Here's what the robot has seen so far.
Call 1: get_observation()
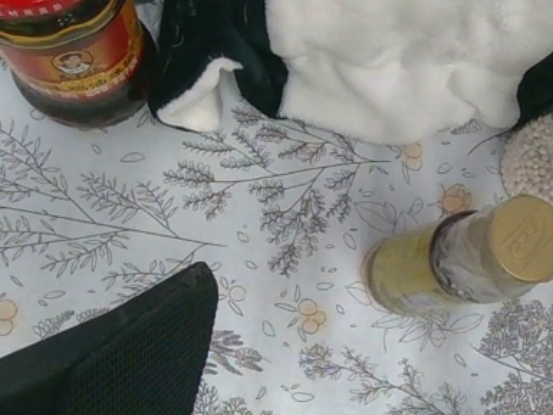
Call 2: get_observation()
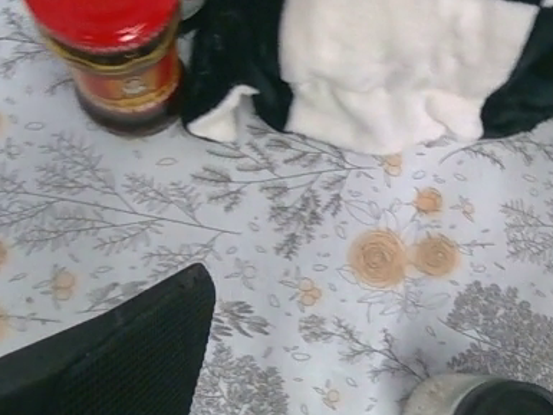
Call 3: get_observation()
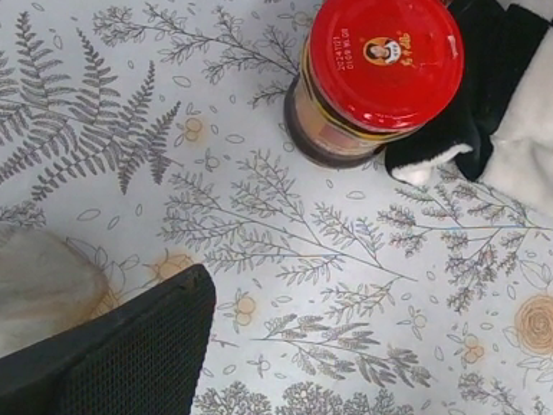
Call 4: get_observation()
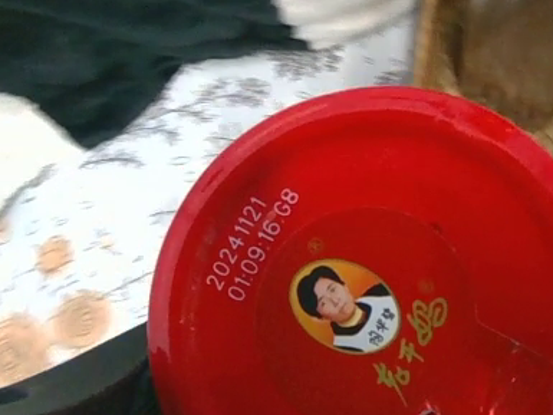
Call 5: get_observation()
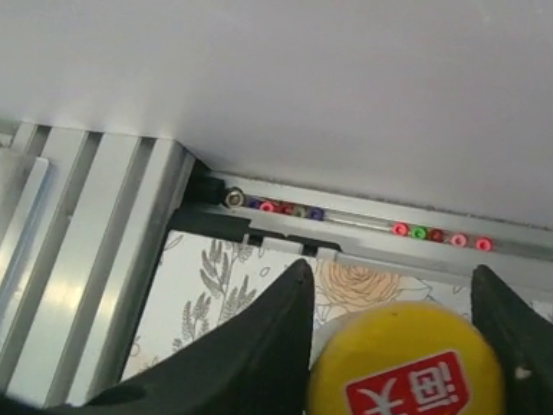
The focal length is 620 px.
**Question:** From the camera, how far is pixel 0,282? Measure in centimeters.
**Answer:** about 33.7 cm

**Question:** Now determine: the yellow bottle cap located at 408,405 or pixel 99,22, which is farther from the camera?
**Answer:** pixel 99,22

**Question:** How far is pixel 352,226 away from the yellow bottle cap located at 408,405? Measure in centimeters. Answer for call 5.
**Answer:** about 26.6 cm

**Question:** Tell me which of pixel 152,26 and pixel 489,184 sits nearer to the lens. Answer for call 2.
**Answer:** pixel 152,26

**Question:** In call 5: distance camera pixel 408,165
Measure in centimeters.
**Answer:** about 28.2 cm

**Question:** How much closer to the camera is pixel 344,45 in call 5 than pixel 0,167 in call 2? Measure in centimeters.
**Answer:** 21.0 cm

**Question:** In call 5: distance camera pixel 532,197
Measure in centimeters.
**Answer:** about 27.9 cm

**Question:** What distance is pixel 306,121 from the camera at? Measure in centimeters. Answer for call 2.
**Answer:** about 41.5 cm

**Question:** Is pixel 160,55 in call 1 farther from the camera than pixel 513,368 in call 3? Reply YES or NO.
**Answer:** NO

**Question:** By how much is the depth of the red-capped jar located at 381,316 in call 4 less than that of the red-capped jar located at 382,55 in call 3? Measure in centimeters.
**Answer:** 16.3 cm

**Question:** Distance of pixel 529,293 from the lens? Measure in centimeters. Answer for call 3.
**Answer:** about 38.3 cm

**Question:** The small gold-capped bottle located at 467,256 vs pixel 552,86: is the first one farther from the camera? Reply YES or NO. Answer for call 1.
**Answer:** NO

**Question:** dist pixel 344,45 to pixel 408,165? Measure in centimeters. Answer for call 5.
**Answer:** about 9.9 cm

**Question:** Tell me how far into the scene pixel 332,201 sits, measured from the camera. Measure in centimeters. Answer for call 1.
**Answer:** about 34.0 cm

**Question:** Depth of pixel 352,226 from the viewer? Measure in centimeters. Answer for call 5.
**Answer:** about 35.6 cm

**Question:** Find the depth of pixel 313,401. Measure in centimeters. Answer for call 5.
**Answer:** about 9.8 cm

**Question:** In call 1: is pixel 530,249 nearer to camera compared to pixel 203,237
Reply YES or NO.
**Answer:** YES

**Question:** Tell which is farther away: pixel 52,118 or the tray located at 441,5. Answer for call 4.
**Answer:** pixel 52,118

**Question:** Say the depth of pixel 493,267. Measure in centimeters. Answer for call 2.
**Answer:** about 41.6 cm

